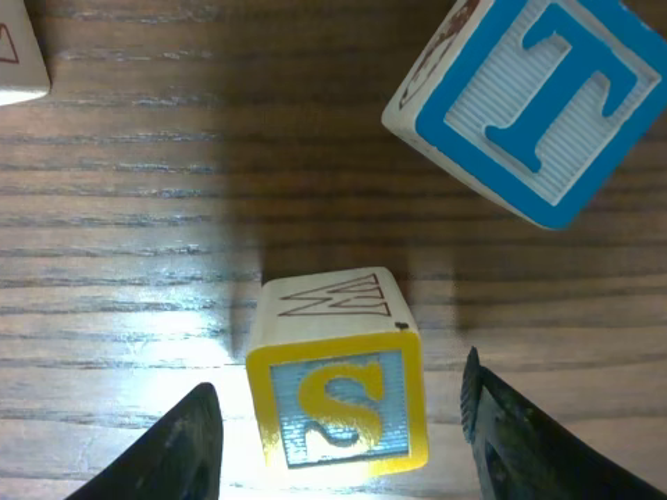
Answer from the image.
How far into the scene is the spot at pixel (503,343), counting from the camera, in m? about 0.111m
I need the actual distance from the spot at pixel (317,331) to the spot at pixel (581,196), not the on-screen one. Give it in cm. about 4.7cm
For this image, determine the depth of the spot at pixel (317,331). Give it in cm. about 7.7cm
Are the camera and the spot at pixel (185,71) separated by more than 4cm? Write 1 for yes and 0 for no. 1
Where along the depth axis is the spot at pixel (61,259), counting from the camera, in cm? about 9.9cm
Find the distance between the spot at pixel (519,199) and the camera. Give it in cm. about 6.8cm
